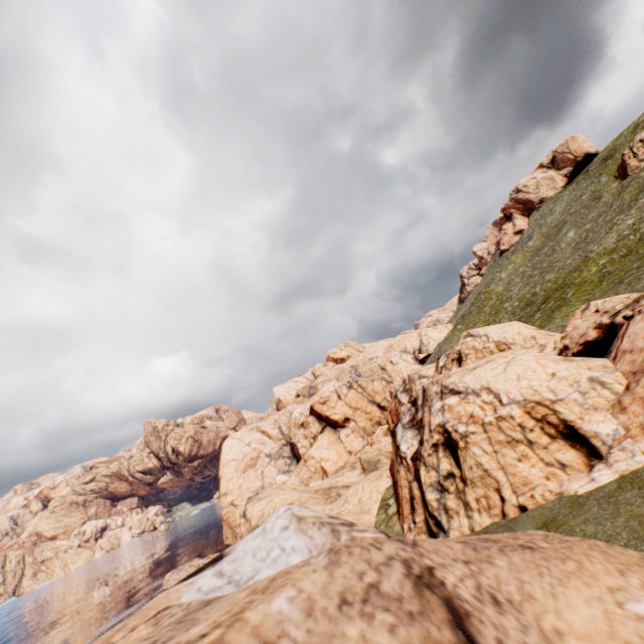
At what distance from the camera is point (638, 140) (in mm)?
61500

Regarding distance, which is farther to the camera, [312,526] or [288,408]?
[288,408]

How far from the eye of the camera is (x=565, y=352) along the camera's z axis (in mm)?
19719

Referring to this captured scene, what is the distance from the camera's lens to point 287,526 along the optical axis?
7.91 metres

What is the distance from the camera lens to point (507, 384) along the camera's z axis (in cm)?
1497

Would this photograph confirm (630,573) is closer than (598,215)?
Yes

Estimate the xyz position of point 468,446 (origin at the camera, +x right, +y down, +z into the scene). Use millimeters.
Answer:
(6824, 5792, 15008)

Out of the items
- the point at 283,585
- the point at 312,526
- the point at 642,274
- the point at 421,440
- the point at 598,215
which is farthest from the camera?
the point at 598,215

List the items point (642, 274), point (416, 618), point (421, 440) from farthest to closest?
point (642, 274) > point (421, 440) > point (416, 618)

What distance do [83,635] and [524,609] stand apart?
6804cm

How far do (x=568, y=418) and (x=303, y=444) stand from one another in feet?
202

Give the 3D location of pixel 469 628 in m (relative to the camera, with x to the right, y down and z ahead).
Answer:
(1.70, 3.53, 3.71)

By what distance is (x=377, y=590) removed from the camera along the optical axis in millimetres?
4027

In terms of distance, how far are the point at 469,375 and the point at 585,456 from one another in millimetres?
5650

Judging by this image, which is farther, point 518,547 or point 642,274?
point 642,274

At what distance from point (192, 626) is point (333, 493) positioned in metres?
31.1

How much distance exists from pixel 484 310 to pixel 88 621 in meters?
91.5

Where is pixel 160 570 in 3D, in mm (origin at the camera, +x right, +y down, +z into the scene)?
(-32053, 49228, 63906)

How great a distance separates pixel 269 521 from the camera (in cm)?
816

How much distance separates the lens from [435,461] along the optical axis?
53.4 feet

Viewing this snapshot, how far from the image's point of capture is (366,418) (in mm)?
67062

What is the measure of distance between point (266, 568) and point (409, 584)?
13.3ft

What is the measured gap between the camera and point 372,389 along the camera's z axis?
69000 millimetres
